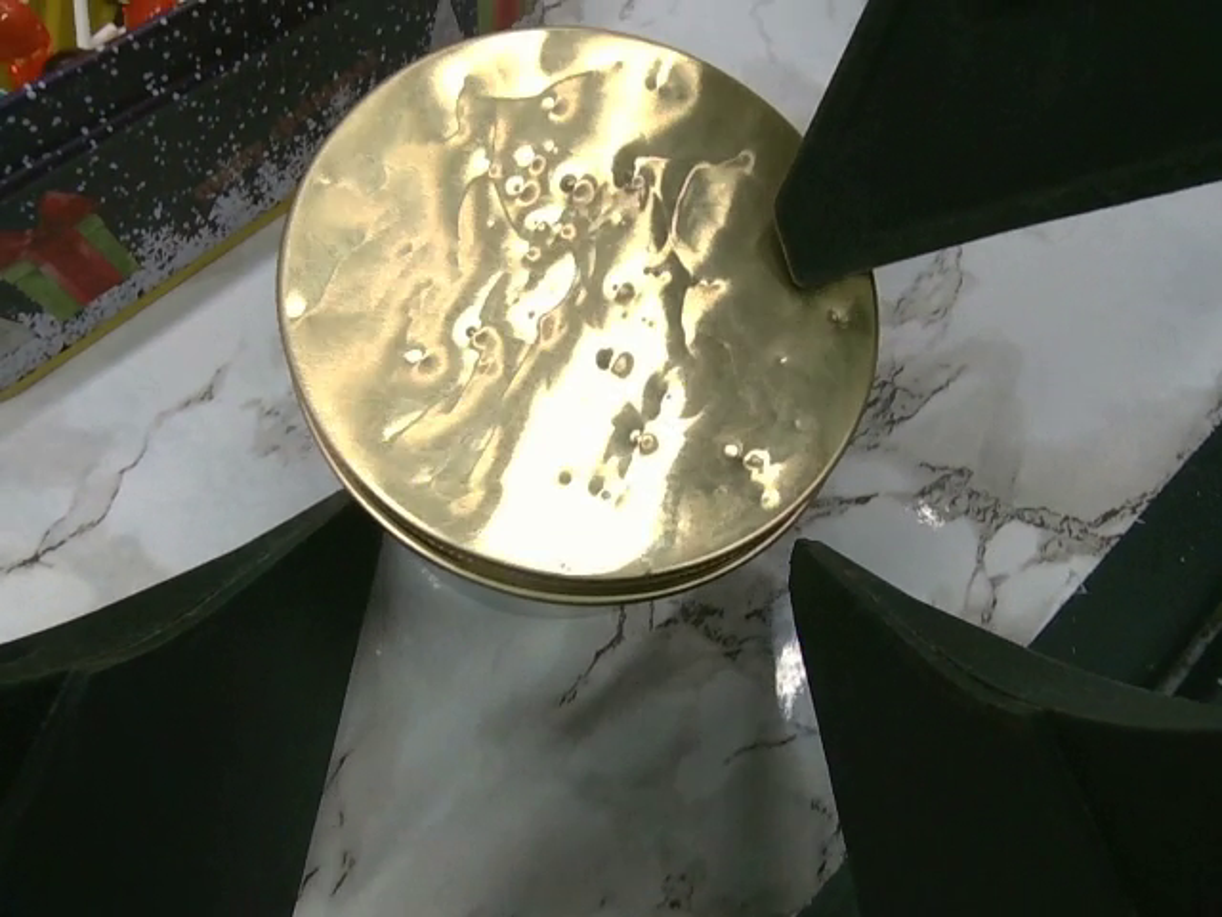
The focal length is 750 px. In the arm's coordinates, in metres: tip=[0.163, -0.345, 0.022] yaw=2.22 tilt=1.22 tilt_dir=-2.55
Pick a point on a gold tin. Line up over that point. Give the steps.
Gold tin: at (569, 377)
Where the gripper would land: (584, 562)
Error right in the image ≈ -0.009 m
Error up in the image ≈ 0.012 m
Image right, in the arm's axes = (cos(yaw), sin(yaw)) = (cos(2.22), sin(2.22)) = (-0.605, 0.797)
Image up, in the arm's axes = (-sin(yaw), cos(yaw)) = (-0.797, -0.605)
Move = error right × image right + error up × image up = -0.009 × (-0.605, 0.797) + 0.012 × (-0.797, -0.605) = (-0.004, -0.014) m
Goal = tip + move = (0.163, -0.345) + (-0.004, -0.014) = (0.159, -0.359) m
Length of the move = √((-0.004)² + (-0.014)²) = 0.015 m
Lined up to begin with (within 0.02 m)? 0.015 < 0.02, so yes
